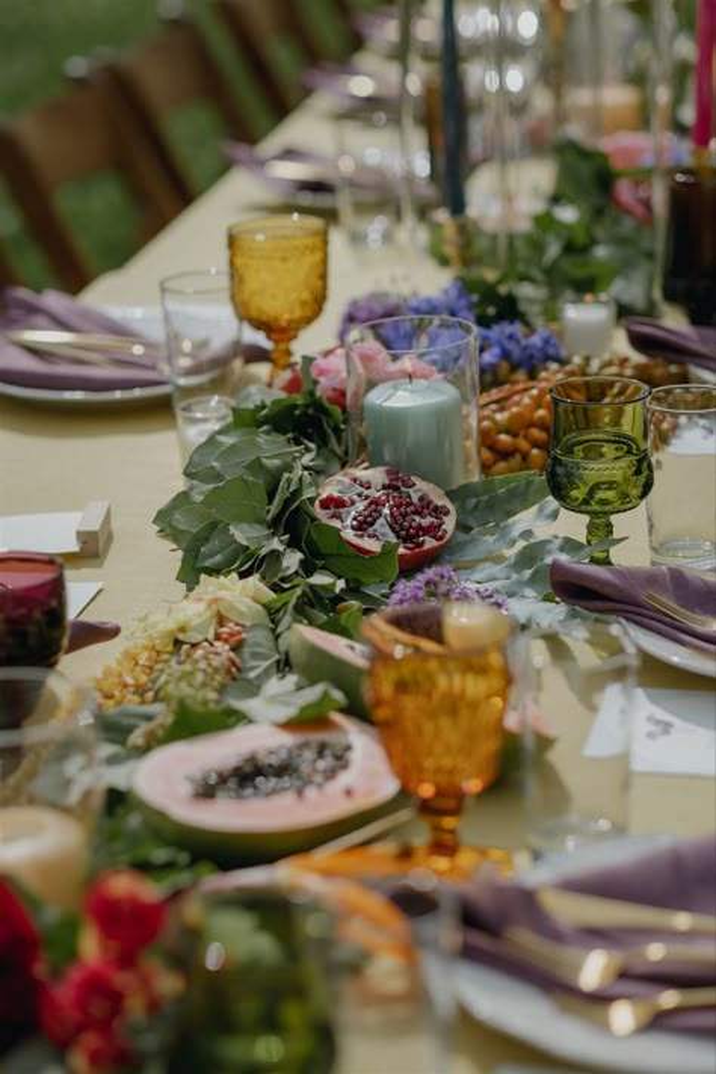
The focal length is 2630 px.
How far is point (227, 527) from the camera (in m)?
1.841
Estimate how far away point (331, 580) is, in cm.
177.5
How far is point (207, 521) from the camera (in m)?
1.851
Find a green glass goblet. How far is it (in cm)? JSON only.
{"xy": [598, 450], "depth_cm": 187.5}
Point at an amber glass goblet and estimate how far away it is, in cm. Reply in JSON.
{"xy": [443, 715], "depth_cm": 147.3}
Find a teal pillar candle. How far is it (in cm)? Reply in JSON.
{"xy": [417, 429], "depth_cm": 193.9}
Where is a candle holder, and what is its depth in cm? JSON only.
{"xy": [414, 396], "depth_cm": 194.6}
